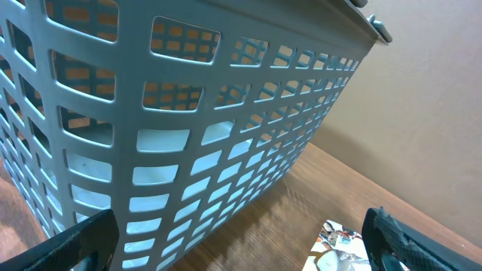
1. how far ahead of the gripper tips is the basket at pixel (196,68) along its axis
33 millimeters along the approach axis.
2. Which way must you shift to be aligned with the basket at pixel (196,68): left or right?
For the basket at pixel (196,68), it's left.
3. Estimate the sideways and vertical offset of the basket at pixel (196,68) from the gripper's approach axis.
Move 18 millimeters to the left and 53 millimeters up.
